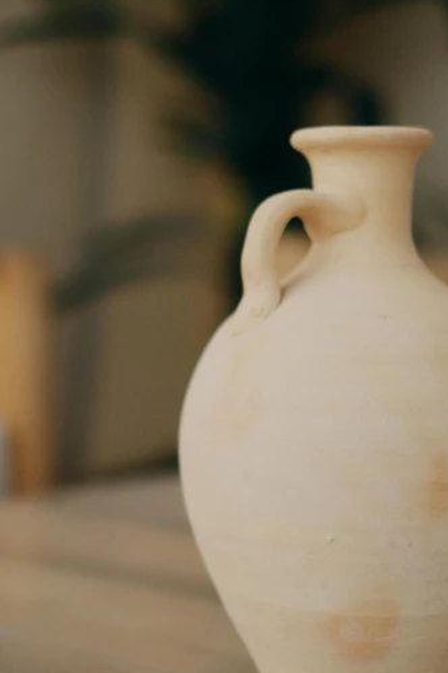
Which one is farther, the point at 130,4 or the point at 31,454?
the point at 130,4

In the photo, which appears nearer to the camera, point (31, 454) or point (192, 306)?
point (31, 454)

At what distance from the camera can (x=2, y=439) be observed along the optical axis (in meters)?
1.60

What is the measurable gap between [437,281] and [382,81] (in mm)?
2304

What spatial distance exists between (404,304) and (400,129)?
0.09 meters

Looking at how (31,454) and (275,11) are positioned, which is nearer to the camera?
(31,454)

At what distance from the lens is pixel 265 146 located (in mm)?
2392

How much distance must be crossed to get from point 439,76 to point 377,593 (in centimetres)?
230

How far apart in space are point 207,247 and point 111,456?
0.52 meters

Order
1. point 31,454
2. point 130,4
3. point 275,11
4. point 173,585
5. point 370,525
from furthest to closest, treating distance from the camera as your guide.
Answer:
point 130,4 → point 275,11 → point 31,454 → point 173,585 → point 370,525

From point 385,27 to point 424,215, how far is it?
47cm

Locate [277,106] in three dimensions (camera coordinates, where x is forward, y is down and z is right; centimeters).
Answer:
(240, -44, 10)

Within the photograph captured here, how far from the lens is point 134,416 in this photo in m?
2.94

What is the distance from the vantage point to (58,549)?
3.22ft

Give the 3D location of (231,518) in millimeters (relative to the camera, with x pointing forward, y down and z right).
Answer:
(579, 83, 3)

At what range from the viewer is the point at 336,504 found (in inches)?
21.7

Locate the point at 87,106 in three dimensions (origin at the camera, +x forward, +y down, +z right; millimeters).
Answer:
(2795, -512, -305)

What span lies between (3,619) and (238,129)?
168 centimetres

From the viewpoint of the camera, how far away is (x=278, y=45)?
2404 millimetres

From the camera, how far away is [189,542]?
1.01 m

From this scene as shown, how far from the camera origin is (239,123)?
7.75ft

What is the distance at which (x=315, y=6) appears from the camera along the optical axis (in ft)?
8.18

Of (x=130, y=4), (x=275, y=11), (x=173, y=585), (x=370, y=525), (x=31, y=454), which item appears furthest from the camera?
(x=130, y=4)
